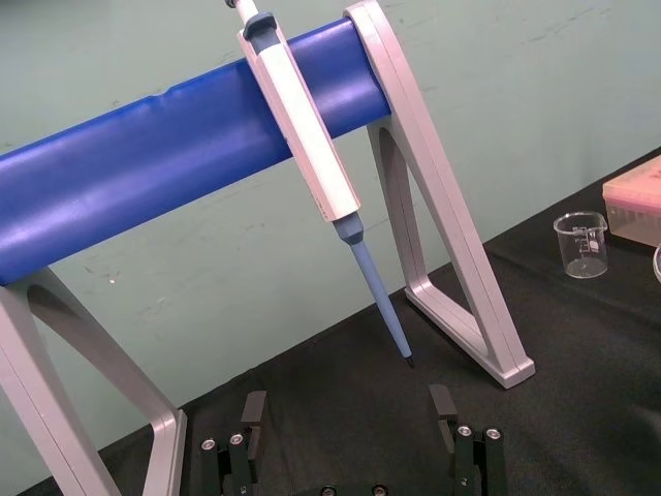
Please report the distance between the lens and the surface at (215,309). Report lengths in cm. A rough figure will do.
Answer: 70
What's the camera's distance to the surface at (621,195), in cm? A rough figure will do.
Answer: 33
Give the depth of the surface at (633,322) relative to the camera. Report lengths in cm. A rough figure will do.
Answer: 27
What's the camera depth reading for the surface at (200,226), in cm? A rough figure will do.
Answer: 65
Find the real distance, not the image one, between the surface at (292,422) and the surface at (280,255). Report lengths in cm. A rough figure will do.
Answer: 39
